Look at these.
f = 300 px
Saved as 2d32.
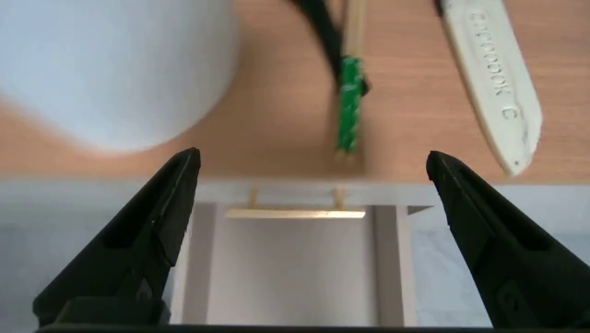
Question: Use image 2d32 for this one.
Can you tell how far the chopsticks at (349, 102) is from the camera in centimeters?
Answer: around 19.3 cm

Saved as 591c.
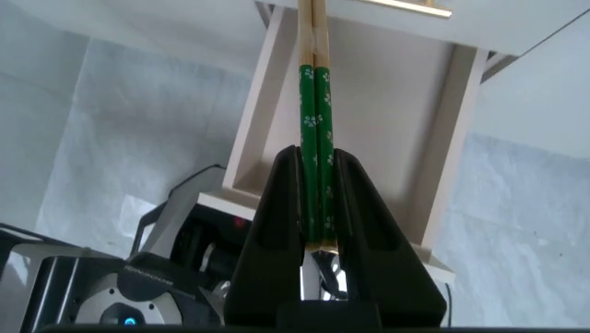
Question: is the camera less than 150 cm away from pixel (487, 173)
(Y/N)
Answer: Y

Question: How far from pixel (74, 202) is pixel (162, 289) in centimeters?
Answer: around 103.4 cm

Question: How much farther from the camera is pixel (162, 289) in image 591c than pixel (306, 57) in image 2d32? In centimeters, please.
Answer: 11.8 cm

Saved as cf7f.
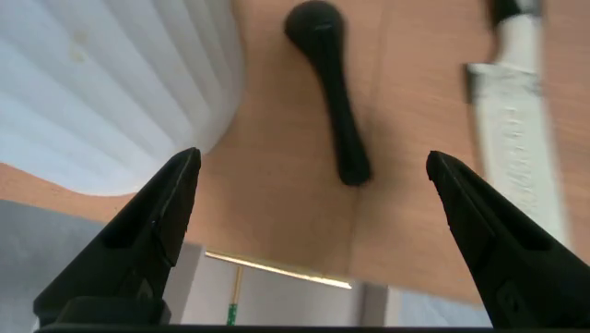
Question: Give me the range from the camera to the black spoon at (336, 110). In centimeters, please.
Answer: around 19.1 cm

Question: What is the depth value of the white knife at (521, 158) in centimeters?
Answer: around 17.8 cm

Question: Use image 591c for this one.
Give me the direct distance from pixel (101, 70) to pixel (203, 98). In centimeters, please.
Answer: around 40.7 cm

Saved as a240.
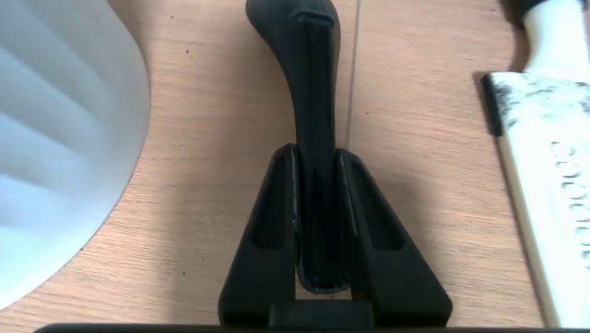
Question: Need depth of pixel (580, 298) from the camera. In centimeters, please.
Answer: around 9.8 cm

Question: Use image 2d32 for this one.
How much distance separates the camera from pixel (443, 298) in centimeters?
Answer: around 81.5 cm

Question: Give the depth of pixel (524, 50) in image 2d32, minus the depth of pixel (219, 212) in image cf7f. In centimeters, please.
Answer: 4.9 cm

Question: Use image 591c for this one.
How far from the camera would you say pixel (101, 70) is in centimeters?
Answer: around 104.9 cm

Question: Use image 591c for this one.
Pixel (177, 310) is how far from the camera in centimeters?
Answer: around 34.2 cm

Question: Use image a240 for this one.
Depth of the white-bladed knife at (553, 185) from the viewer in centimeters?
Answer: around 11.7 cm

